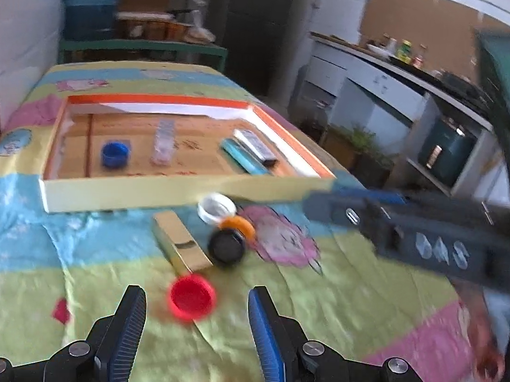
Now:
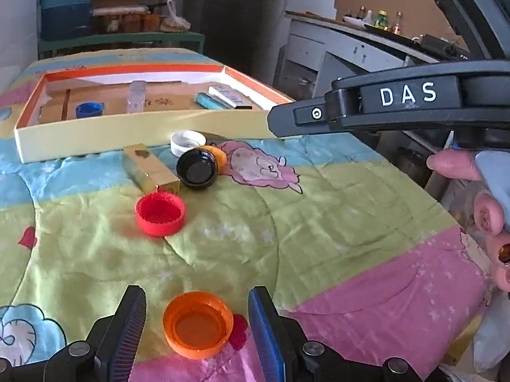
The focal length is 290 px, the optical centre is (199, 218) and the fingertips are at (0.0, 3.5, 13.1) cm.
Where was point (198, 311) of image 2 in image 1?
out of view
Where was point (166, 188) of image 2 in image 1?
[198, 272]
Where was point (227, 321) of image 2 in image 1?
out of view
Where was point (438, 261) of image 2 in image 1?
[432, 341]
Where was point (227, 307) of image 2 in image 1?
out of view
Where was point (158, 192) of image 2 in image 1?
[190, 276]
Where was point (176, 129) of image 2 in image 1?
[206, 192]
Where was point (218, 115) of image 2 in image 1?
[249, 182]
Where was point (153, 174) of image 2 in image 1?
[183, 251]
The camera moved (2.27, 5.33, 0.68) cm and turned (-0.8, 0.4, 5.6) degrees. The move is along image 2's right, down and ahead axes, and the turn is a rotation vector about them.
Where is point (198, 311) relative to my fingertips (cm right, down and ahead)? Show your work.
In image 1: out of view, so can't triangulate
Estimated depth ≈ 13.2 cm
Right of the camera ≈ 0.0 cm
Down from the camera ≈ 4.4 cm
From the fingertips = (right, down, depth) - fingertips = (0.0, 4.4, 13.2) - (0.0, 3.5, 13.1) = (0.0, 0.9, 0.1) cm
If I closed now, would that point be between the fingertips? yes
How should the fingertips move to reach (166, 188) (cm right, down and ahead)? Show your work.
In image 1: (198, 272)
Lens distortion: small
With the camera's turn undone = (198, 272) rotated by (0.8, -0.4, -5.6) degrees = (201, 268)
Disparity in y = 268 - 188 = 80 px
Pixels from centre = 268 - 218 = 50 px
Depth = (focal length · move down - pixels from centre · move ahead) / disparity = (290 · 5.33 - 50 · 0.68) / 80 = (1545.7 - 34) / 80 = 1511.7 / 80 = 18.9 cm
Right of the camera = (x - centre x) · depth / focal length = (166 - 199) · 18.9 / 290 = -2.2 cm
Down from the camera = (y - centre y) · depth / focal length = (188 - 218) · 18.9 / 290 = -2.0 cm
From the fingertips = (right, down, depth) - fingertips = (-2.2, -2.0, 18.9) - (0.0, 3.5, 13.1) = (-2.2, -5.5, 5.8) cm
If I closed now, would that point be between the fingertips? no
